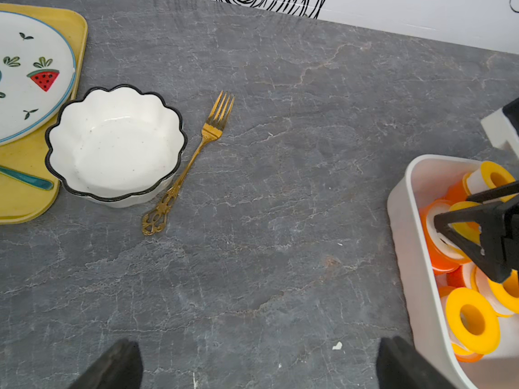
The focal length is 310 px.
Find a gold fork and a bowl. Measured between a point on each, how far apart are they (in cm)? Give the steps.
Gold fork: pixel (156, 217), depth ≈ 33.9 cm
Bowl: pixel (116, 139), depth ≈ 36.8 cm
Difference in the image plane ≈ 10.2 cm
Depth difference = 36.8 - 33.9 = 2.9 cm
Distance = √(difference in the image plane² + depth difference²) = √(10.2² + 2.9²) = 10.6 cm
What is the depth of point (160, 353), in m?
0.285
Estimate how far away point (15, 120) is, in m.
0.352
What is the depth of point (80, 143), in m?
0.355
